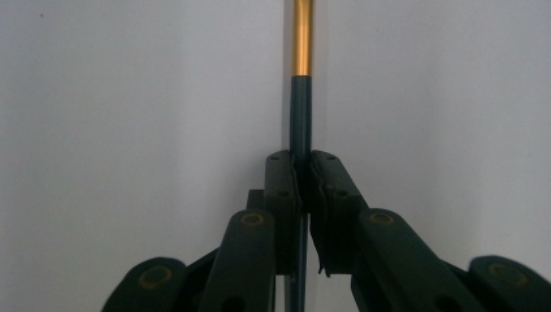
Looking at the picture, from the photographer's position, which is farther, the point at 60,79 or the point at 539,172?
the point at 539,172

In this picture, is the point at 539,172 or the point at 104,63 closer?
the point at 104,63

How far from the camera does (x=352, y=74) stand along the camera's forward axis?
105 mm

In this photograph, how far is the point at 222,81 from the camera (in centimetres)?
10.1

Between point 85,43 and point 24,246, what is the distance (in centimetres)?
7.4

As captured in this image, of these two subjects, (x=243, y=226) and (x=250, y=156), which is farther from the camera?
(x=250, y=156)

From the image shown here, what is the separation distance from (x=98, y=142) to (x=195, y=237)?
0.158 feet

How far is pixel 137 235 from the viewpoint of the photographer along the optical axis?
0.102 m

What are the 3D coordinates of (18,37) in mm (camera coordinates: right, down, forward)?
(-85, -40, 93)

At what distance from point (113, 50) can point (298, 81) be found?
6.4cm

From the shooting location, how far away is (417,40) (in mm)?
107

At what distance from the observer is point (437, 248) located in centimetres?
11.4

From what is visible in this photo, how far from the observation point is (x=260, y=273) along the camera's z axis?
0.050m

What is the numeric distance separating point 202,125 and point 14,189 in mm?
68

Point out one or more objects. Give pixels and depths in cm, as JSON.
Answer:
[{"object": "thin pen", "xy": [302, 78], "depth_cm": 9.4}]

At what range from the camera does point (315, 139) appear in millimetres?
106

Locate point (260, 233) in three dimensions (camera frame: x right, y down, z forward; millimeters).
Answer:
(-3, 16, 60)

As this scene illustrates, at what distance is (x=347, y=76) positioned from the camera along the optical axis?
105 millimetres
